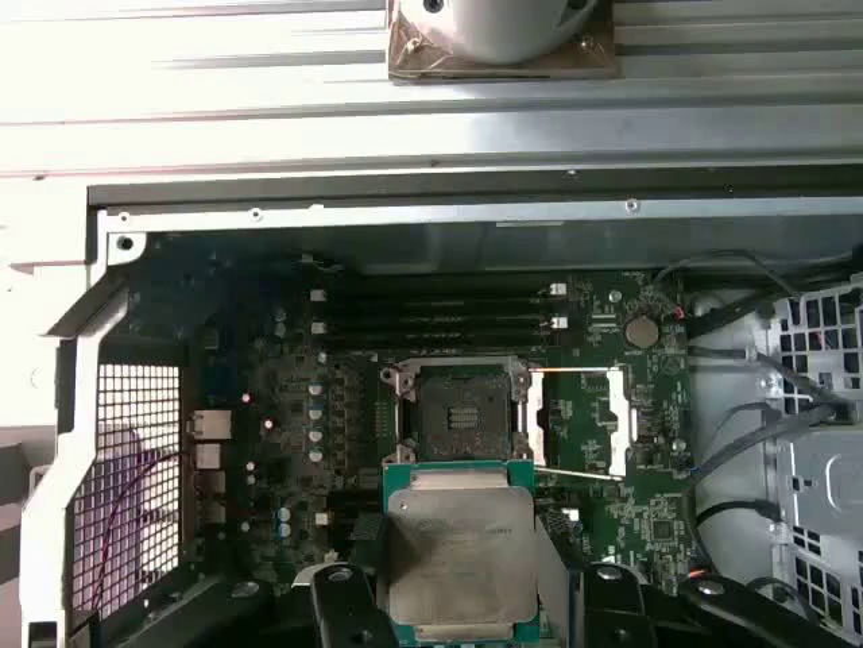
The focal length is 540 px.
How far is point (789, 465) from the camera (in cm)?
25.3
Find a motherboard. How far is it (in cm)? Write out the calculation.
Pixel: (345, 374)
Edge pixels: (232, 427), (688, 427)
Span in the image = 688 - 232 = 456 px
Actual span ≈ 28.2 cm
Distance = focal length * actual span / span in the image = 540 * 28.2 / 456 = 33.4 cm
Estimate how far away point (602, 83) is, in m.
0.375
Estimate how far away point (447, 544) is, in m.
0.155
